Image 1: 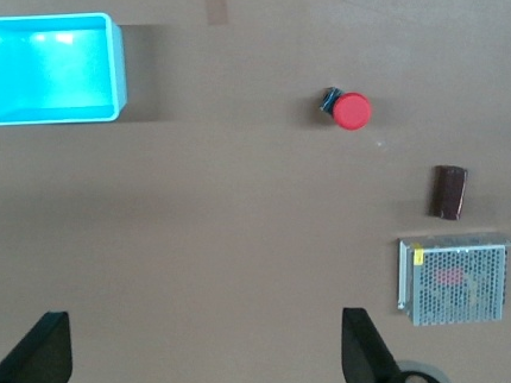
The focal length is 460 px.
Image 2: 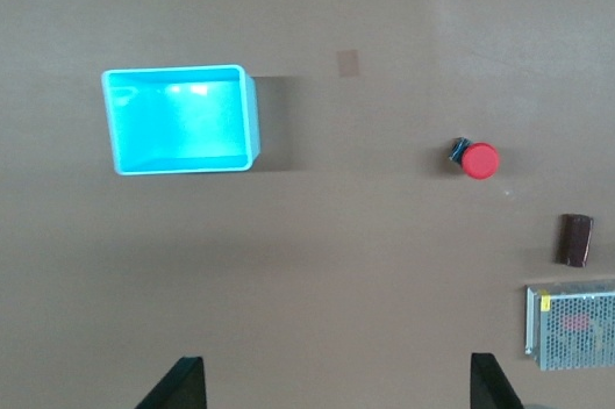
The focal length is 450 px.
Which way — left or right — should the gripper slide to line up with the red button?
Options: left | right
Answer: right
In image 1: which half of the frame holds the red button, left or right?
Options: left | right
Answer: right
